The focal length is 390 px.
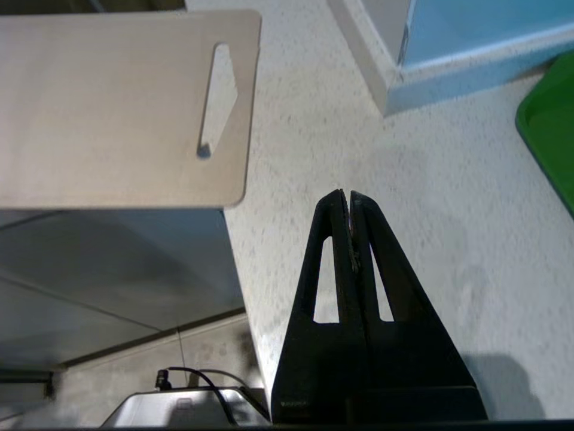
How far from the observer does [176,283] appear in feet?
2.394

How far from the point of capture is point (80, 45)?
0.459m

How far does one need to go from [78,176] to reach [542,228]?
426mm

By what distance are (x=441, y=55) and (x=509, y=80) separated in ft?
0.307

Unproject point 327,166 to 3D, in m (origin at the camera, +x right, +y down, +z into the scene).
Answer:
(0.039, -0.046, 0.364)

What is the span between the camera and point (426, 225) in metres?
0.331

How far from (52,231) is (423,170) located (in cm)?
41.9

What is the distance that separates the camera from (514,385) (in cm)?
27.4

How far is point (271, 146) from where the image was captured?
0.380 meters

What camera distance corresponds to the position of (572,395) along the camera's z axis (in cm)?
26.7

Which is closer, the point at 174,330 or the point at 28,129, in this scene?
the point at 28,129

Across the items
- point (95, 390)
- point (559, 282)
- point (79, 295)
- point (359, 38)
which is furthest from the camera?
point (95, 390)

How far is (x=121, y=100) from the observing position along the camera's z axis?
41.7 cm

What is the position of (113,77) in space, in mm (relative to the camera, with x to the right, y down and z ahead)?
(-188, -150, 432)

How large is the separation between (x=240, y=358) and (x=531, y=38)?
1.014 metres

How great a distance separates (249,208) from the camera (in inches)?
13.98

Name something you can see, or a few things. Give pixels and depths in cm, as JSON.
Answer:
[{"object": "cutting board", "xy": [76, 102], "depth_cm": 42.1}]

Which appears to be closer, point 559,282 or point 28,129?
point 559,282
